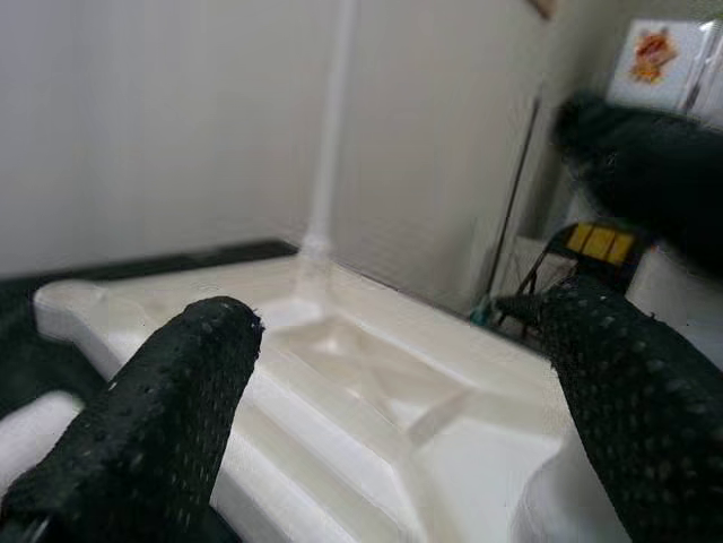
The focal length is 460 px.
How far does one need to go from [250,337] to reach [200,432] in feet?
0.091

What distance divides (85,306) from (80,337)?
0.036m

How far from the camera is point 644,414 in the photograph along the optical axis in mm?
66

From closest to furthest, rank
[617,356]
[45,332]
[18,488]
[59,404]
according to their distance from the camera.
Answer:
1. [18,488]
2. [617,356]
3. [59,404]
4. [45,332]

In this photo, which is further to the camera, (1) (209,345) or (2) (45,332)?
(2) (45,332)

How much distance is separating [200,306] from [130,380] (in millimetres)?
25

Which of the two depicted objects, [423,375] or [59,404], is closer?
[59,404]

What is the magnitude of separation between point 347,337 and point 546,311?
1.393 feet

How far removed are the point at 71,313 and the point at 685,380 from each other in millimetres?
472

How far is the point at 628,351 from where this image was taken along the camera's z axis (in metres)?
0.070

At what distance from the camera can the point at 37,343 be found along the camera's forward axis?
41.8cm

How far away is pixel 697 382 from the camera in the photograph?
62 millimetres

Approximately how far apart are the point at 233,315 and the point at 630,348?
69mm

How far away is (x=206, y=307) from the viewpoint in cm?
8.6

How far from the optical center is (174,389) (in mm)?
64

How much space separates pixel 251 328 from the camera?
0.316ft

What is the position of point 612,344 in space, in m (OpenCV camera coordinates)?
(0.041, 0.012, 0.074)

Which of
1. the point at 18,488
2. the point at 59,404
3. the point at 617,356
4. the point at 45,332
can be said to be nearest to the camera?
the point at 18,488

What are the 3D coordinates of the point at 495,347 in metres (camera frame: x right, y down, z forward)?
(0.152, 0.086, 0.523)

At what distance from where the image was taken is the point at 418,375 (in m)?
0.464

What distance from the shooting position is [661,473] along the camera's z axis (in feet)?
0.204

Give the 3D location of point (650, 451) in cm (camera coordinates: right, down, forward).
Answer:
(4.1, 2.5, 6.4)

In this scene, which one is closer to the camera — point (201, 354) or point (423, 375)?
point (201, 354)
